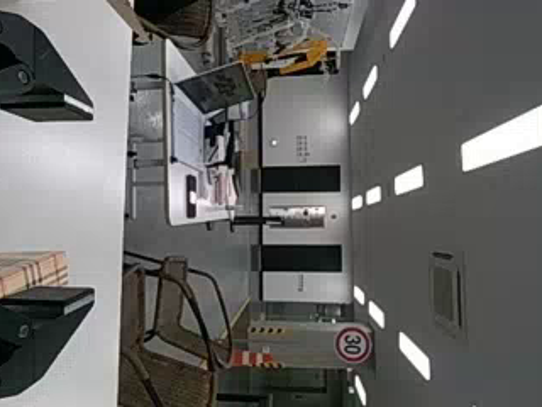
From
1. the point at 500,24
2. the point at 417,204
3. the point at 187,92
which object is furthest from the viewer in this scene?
the point at 417,204

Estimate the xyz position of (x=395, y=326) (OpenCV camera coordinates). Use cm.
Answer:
(197.8, 196.2, 597.6)

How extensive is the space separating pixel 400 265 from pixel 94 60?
18.883ft

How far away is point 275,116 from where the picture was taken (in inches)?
374.07

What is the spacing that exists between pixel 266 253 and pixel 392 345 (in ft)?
13.94

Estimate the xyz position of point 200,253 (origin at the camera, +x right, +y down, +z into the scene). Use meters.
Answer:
(-0.865, 0.611, 4.470)

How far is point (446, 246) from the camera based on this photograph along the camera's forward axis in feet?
13.36

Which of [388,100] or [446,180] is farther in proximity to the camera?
[388,100]

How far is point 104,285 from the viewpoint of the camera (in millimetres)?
524

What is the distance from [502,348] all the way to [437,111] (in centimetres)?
255.2

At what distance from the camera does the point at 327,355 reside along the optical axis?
300.15 inches

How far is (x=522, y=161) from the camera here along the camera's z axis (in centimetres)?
273.3

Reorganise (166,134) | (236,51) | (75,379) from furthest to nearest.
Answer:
(236,51) → (166,134) → (75,379)

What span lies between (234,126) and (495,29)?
8.927 ft

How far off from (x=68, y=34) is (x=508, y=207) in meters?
3.23

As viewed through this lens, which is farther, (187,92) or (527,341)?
(527,341)

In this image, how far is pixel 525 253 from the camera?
8.881 feet

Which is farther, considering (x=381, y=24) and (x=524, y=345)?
(x=381, y=24)

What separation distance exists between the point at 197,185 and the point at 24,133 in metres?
1.04

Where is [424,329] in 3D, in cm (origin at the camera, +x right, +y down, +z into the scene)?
(190.5, 157.6, 468.5)

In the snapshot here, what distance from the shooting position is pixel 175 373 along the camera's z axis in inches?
59.14

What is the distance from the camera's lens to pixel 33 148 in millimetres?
378

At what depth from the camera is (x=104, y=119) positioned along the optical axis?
0.53 metres
